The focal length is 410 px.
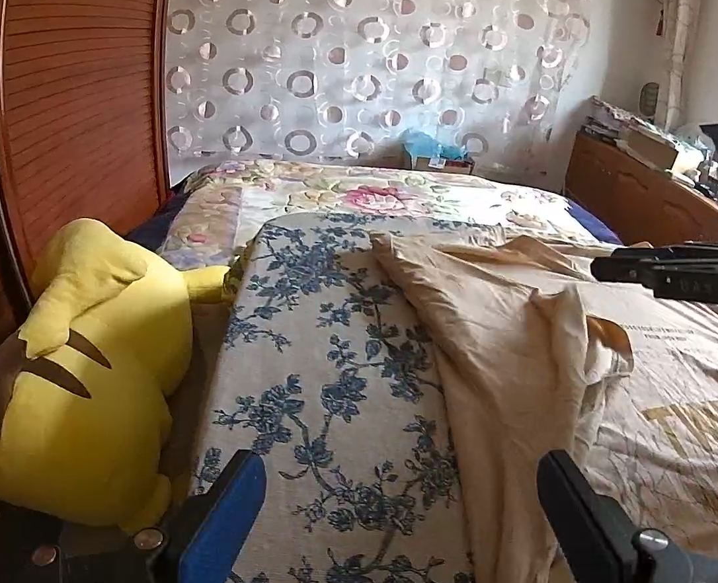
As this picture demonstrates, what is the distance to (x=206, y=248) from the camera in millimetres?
770

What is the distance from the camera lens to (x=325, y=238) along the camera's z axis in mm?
362

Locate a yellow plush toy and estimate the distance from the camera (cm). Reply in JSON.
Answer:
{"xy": [80, 371], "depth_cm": 32.4}

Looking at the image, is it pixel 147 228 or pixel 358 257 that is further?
pixel 147 228

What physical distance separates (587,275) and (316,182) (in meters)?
1.052

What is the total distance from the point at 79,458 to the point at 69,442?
1.7 centimetres

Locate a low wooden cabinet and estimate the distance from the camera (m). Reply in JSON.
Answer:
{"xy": [640, 198], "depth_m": 1.567}

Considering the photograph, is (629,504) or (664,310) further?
(664,310)

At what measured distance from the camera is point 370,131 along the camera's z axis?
192.5 cm

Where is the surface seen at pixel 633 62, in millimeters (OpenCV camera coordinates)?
(1514, -1433, 1722)

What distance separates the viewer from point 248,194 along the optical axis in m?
1.120

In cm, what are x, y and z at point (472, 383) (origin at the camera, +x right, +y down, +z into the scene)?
(6.1, 4.9, 21.2)

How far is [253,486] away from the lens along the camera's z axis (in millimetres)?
102

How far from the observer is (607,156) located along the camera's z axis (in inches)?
69.97

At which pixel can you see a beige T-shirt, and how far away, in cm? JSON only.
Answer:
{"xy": [510, 371], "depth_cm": 21.7}

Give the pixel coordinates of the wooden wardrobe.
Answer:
[46,106]

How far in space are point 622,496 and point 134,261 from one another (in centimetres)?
48.9

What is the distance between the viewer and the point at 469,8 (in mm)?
1599

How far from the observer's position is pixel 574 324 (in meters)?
0.238

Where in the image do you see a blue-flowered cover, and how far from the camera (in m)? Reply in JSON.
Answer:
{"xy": [332, 383], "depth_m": 0.215}

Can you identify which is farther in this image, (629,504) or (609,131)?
(609,131)

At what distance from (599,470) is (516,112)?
2147mm
